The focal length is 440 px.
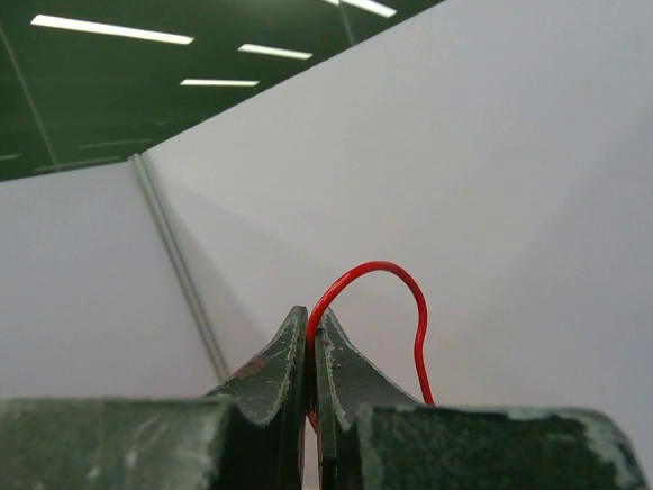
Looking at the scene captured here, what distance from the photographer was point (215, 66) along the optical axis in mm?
3881

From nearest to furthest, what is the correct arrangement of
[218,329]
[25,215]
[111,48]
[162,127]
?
[25,215], [218,329], [111,48], [162,127]

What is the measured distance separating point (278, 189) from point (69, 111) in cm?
338.9

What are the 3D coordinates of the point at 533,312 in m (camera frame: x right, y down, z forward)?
(0.343, 0.113, 0.727)

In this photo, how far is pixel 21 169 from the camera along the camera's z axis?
10.898ft

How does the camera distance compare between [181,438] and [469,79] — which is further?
[469,79]

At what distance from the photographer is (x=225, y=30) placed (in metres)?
3.773

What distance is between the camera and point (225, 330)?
1129 mm

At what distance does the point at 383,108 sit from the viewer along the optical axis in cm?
75.4

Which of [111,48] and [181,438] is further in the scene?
[111,48]

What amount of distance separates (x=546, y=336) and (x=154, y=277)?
0.851 metres

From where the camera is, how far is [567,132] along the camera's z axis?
628 millimetres

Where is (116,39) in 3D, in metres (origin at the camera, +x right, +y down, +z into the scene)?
(-1.689, -1.647, 3.527)

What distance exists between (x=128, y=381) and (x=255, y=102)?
0.658 metres

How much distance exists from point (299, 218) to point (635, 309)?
59.6 centimetres

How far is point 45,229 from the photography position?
871 millimetres

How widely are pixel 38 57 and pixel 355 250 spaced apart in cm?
363.6

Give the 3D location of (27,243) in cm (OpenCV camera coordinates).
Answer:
(-57.8, -0.3, 84.0)

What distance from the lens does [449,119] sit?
0.706 meters

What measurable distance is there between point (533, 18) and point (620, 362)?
53.1cm

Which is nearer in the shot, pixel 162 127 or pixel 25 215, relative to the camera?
pixel 25 215

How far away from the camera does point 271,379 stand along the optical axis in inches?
3.33

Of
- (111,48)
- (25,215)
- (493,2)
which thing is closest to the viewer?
(493,2)
